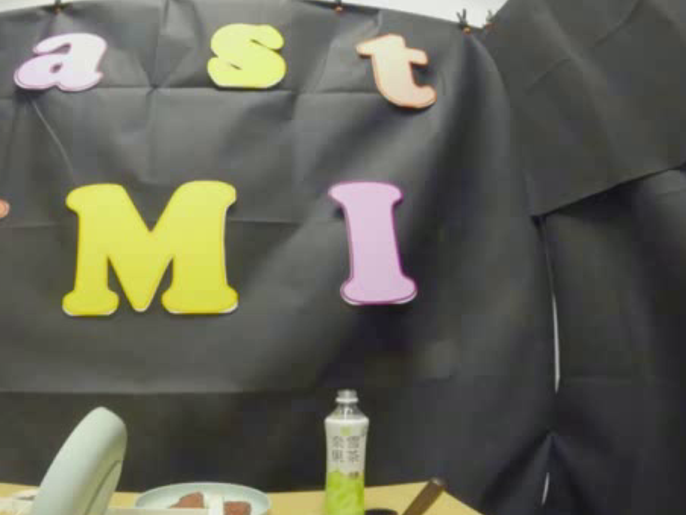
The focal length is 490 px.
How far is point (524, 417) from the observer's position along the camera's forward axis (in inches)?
38.45

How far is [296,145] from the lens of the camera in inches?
43.02

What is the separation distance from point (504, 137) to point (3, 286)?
48.38 inches

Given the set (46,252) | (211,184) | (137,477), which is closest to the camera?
(137,477)

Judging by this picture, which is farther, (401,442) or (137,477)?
(401,442)

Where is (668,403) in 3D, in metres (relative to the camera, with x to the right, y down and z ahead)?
(0.607, 0.255, 0.700)

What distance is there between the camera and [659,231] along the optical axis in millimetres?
776

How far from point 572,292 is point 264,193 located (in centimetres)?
71.5

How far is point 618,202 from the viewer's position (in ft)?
2.887

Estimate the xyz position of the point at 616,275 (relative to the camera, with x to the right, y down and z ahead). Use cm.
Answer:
(55.9, 1.5, 88.0)

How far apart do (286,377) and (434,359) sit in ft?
1.038

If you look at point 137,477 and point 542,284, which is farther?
point 542,284

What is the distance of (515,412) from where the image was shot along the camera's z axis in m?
0.978

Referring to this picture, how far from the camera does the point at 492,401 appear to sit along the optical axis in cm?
98.1

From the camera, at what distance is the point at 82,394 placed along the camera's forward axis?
0.800 metres

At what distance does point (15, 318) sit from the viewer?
0.807 m

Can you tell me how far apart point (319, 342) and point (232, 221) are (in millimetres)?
336
